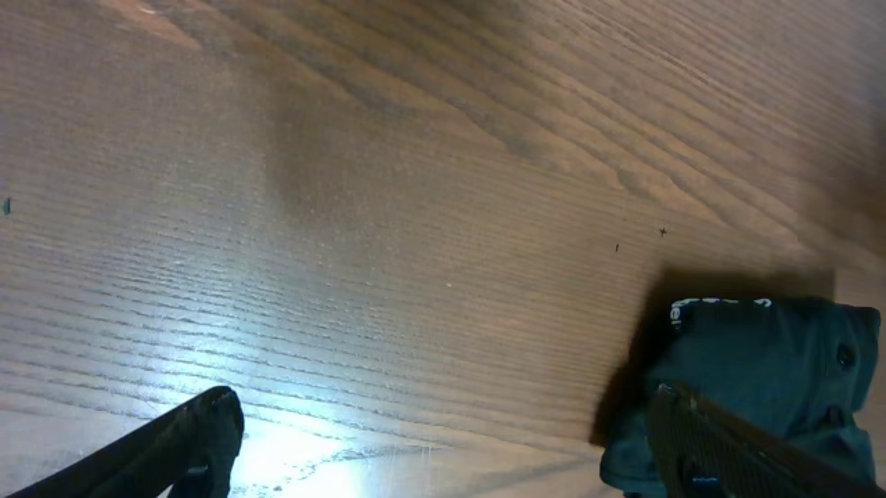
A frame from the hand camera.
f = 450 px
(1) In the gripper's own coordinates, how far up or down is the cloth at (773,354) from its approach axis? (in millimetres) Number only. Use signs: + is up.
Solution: -122
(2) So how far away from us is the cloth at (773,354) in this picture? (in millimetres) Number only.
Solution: 298
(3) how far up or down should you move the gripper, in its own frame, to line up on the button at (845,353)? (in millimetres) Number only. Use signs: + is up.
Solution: -124
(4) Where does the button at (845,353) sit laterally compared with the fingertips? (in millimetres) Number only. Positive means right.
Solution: +271
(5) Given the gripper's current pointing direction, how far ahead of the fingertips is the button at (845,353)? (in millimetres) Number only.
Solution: 171
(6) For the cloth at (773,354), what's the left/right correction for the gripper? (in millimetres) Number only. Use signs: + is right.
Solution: +218
